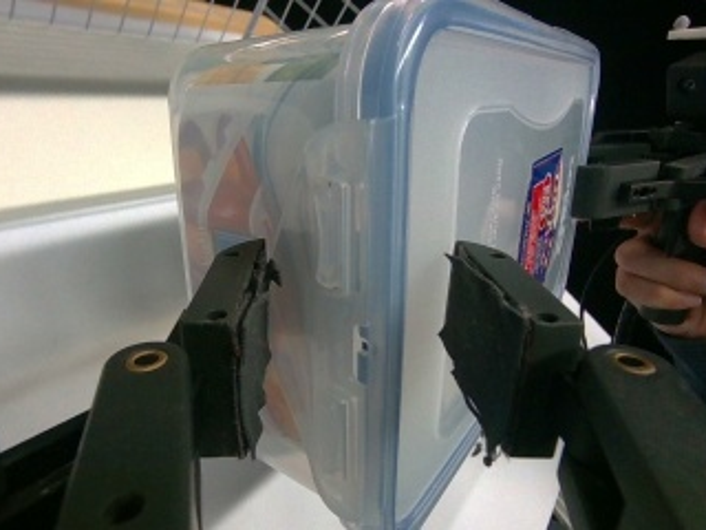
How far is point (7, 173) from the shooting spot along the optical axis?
0.217 m

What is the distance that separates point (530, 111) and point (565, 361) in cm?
12.9

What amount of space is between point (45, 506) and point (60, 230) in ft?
0.681

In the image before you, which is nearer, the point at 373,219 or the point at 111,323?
the point at 373,219

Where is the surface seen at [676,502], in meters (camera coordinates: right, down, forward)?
(0.031, 0.023, 0.048)

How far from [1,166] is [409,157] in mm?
220

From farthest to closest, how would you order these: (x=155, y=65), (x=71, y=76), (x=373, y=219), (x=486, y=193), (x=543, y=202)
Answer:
(x=155, y=65)
(x=71, y=76)
(x=543, y=202)
(x=486, y=193)
(x=373, y=219)

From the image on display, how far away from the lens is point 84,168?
0.808ft

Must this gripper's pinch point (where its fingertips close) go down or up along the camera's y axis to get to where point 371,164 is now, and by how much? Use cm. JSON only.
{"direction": "up", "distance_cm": 2.7}

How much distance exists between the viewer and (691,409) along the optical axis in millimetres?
62

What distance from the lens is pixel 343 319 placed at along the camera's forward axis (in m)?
0.103

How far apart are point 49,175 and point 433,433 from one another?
22.0 cm

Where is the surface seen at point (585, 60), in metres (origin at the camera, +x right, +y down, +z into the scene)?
(0.104, -0.092, 0.224)

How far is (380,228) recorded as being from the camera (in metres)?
0.094

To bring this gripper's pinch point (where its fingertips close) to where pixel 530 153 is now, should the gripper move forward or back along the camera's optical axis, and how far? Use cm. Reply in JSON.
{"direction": "forward", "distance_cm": 7.4}

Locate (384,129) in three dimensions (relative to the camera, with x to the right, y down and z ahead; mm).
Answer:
(6, -25, 90)

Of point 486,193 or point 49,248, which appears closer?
point 486,193

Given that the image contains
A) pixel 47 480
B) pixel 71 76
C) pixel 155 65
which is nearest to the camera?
pixel 47 480

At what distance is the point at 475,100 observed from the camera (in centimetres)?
13.0

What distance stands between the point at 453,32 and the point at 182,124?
0.272ft

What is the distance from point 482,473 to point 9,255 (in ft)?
0.918

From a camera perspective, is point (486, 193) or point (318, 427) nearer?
point (318, 427)

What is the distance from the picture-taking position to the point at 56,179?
23.1cm

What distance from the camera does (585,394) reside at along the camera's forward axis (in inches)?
2.74

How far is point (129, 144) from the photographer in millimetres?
278

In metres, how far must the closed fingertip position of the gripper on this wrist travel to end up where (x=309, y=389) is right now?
0.029

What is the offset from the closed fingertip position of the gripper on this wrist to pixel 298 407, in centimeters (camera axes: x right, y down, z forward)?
(-1.6, 3.2, 1.7)
